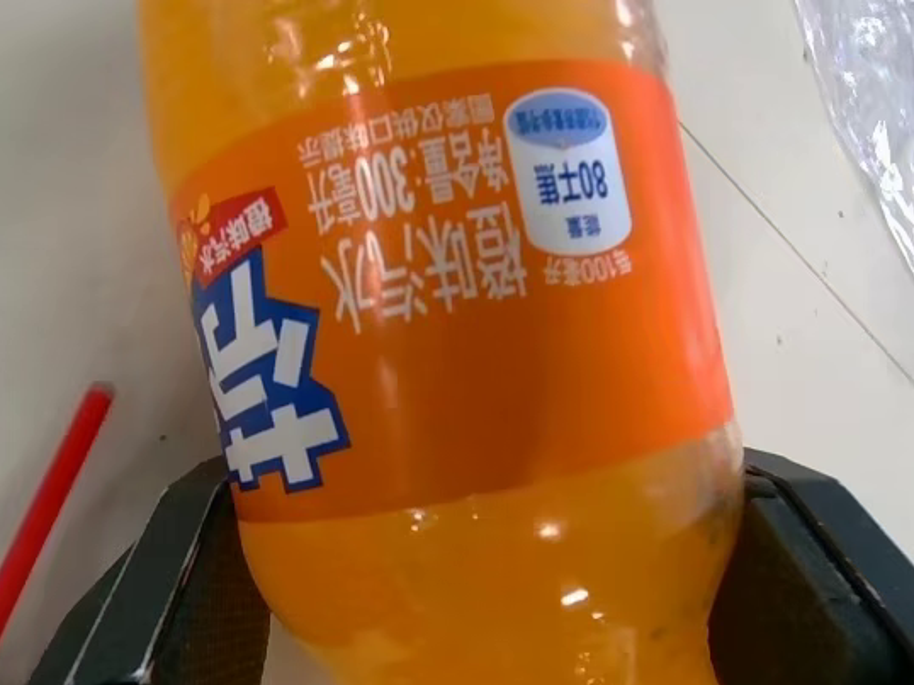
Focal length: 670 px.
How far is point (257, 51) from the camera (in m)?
0.065
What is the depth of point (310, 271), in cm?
6.3
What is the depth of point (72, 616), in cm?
6.2
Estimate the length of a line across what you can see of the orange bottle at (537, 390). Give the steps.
Real size ≈ 5.5 cm
Edges: (225, 451), (722, 355)
Size in pixels = sqrt((722 - 225)^2 + (451 - 355)^2) = 506 px
